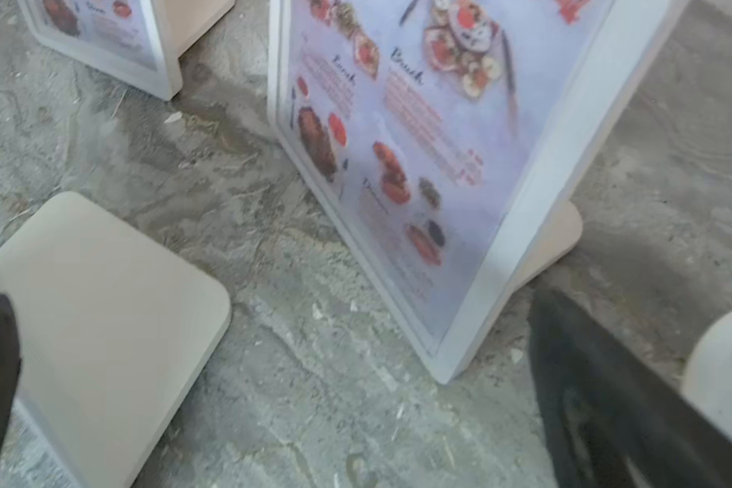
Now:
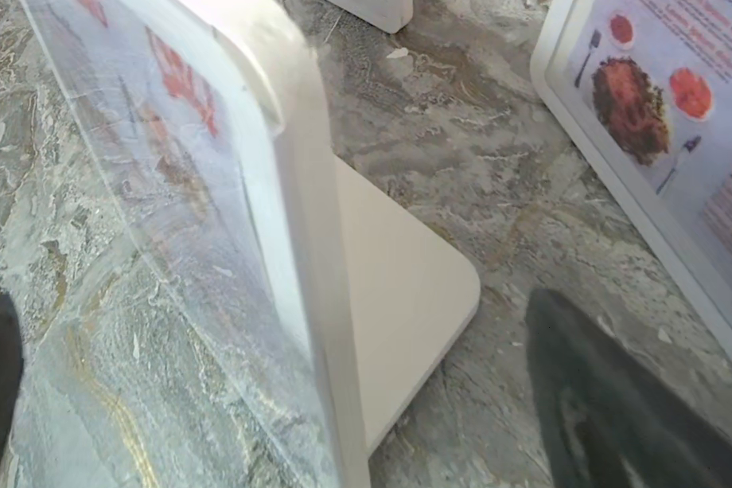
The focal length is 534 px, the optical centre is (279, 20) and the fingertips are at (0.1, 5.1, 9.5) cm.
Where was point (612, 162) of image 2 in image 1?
[318, 183]
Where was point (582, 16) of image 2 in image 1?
[284, 77]
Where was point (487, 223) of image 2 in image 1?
[239, 250]
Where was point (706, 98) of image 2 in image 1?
[344, 132]
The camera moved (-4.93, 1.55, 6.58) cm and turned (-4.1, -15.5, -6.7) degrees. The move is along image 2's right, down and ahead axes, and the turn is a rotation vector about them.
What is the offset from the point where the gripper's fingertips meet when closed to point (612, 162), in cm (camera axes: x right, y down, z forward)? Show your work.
In image 1: (318, 183)
Lens distortion: small
With the camera's turn undone = (318, 183) rotated by (4.1, 15.5, 6.7) degrees = (449, 162)
Shift in x = 449 - 612 = -163 px
Pixels from centre = 449 - 279 = 170 px
Depth = (focal length * move right - pixels from centre * move ahead) / shift = (534 * (-4.93) - 170 * 6.58) / (-163) = (-2632.62 - 1118.6) / (-163) = -3751.22 / (-163) = 23.0 cm
Right of the camera: about 14.4 cm
Down from the camera: about 5.7 cm
Offset = (right, down, depth) - fingertips = (14.4, 5.7, 23.0) - (0.1, 5.1, 9.5) = (14.3, 0.6, 13.5) cm
If I closed now, would that point be between the fingertips? no
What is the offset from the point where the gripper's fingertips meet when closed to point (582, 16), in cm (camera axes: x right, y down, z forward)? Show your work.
In image 1: (284, 77)
Lens distortion: small
With the camera's turn undone = (284, 77) rotated by (4.1, 15.5, 6.7) degrees = (427, 49)
Shift in x = 427 - 582 = -155 px
Pixels from centre = 427 - 279 = 148 px
Depth = (focal length * move right - pixels from centre * move ahead) / shift = (534 * (-4.93) - 148 * 6.58) / (-155) = (-2632.62 - 973.84) / (-155) = -3606.46 / (-155) = 23.3 cm
Right of the camera = (x - centre x) * depth / focal length = (582 - 279) * 23.3 / 534 = 13.2 cm
Down from the camera = (y - centre y) * depth / focal length = (16 - 20) * 23.3 / 534 = -0.2 cm
Offset = (right, down, depth) - fingertips = (13.2, -0.2, 23.3) - (0.1, 5.1, 9.5) = (13.1, -5.3, 13.8) cm
If I closed now, would that point be between the fingertips? no
